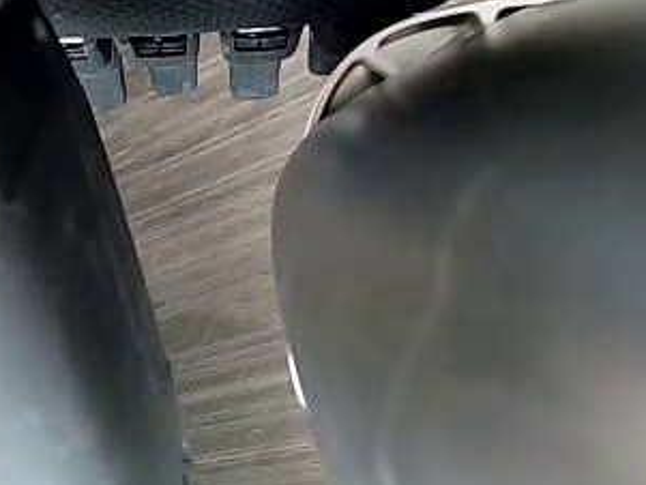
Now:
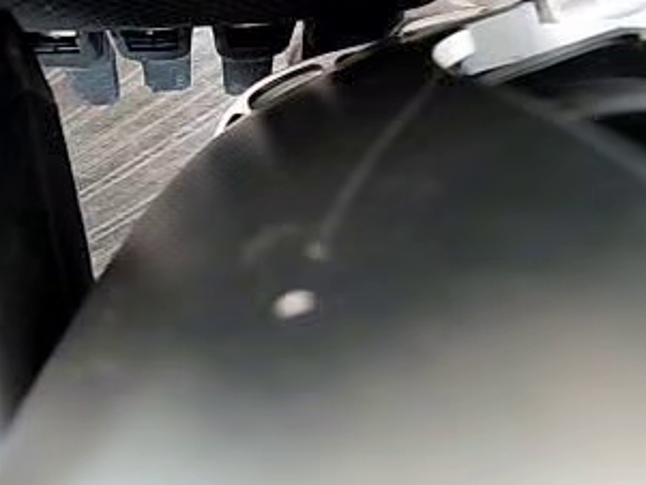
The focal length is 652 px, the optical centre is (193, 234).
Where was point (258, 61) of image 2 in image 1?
on the gripper
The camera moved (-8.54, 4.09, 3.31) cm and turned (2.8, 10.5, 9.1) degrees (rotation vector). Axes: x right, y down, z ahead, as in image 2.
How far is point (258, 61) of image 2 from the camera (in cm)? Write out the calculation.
Same point in image 1: it moves with the camera, so can't triangulate
Depth: about 11.5 cm
